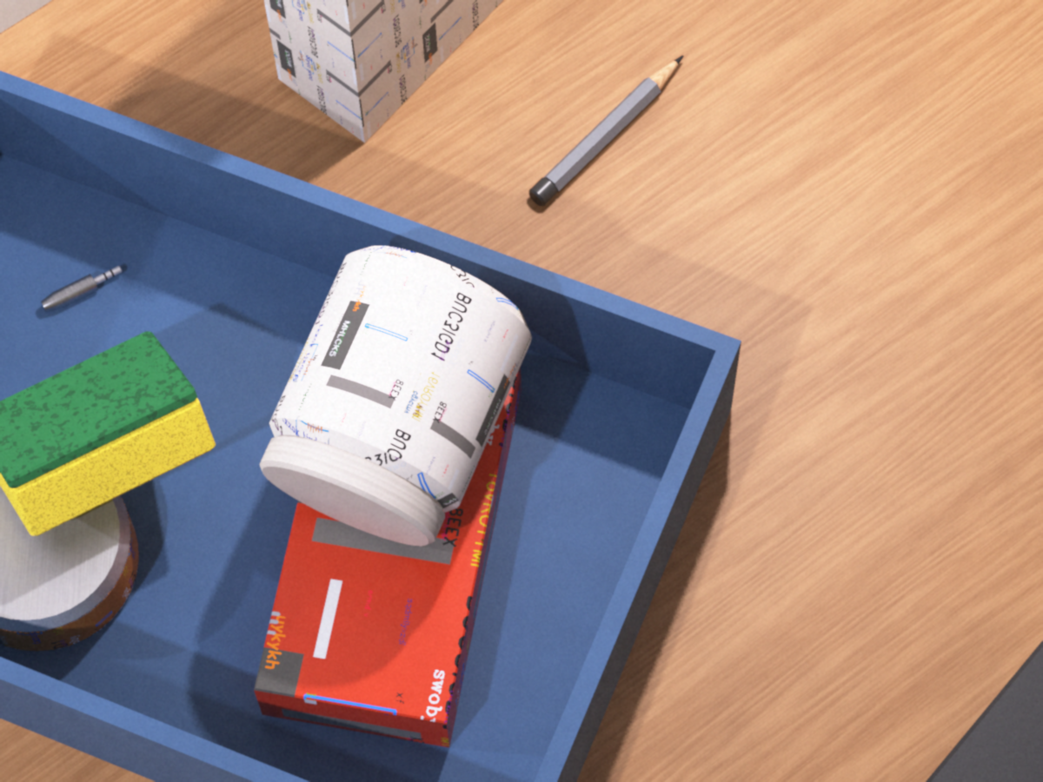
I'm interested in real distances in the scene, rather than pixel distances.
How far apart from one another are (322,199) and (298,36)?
0.310ft

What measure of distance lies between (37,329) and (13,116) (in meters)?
0.099

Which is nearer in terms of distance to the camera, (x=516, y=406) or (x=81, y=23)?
(x=516, y=406)

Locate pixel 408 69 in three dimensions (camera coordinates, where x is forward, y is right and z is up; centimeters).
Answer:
(130.7, -5.4, 15.4)

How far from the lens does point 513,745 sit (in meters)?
1.196

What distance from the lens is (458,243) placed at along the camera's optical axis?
3.983 ft

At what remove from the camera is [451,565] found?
1190 mm

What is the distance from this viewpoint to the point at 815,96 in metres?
1.328

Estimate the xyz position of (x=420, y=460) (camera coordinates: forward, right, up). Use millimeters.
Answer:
(1126, -42, -29)

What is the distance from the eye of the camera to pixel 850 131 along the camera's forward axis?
51.96 inches

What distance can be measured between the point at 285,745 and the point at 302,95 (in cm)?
32.6

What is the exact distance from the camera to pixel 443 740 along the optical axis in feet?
3.893

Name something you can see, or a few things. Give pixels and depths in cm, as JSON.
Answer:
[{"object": "pencil", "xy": [601, 135], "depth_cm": 130.9}, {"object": "plug", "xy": [76, 290], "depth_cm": 127.8}]

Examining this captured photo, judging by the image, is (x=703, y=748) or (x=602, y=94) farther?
(x=602, y=94)

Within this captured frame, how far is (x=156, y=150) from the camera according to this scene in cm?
124.0

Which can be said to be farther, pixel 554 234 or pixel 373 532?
pixel 554 234

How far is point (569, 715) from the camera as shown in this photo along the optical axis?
1.126m

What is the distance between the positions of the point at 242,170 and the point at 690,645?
29.2 centimetres
